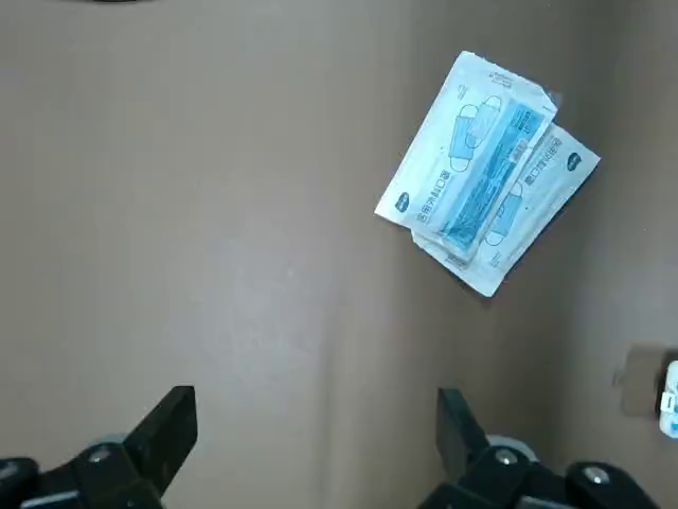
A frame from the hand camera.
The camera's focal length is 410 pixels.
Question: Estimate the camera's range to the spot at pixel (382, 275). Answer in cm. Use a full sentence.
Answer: From the lens, the spot at pixel (382, 275) is about 59.1 centimetres away.

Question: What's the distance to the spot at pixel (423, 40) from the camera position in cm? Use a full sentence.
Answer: The distance between the camera and the spot at pixel (423, 40) comes out to 55.3 centimetres.

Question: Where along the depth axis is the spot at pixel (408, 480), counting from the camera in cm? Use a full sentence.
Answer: The range from the camera to the spot at pixel (408, 480) is 62.9 centimetres.

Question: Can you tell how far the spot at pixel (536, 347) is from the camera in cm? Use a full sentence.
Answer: The distance from the camera to the spot at pixel (536, 347) is 60.1 centimetres.

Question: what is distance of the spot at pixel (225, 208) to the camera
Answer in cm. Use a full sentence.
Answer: As far as I can tell, the spot at pixel (225, 208) is 58.4 centimetres from the camera.

